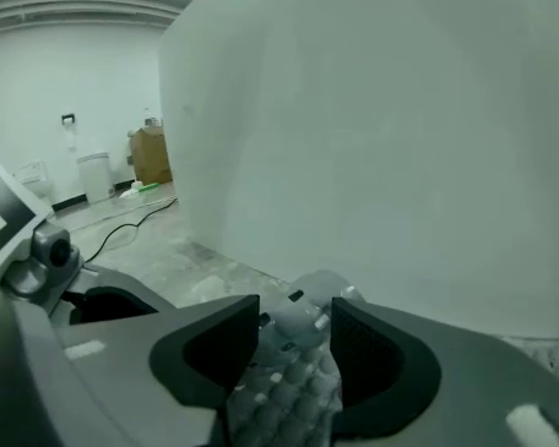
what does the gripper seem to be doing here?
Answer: holding a bumpy, shiny object
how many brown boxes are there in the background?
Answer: one
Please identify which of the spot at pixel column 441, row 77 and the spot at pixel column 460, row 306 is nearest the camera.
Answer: The spot at pixel column 441, row 77
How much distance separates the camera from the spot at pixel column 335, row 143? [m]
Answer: 0.194 metres
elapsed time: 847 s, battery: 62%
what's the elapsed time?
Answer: 847 s
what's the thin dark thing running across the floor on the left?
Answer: it looks like a black cable.
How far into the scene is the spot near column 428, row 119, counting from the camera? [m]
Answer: 0.126 metres
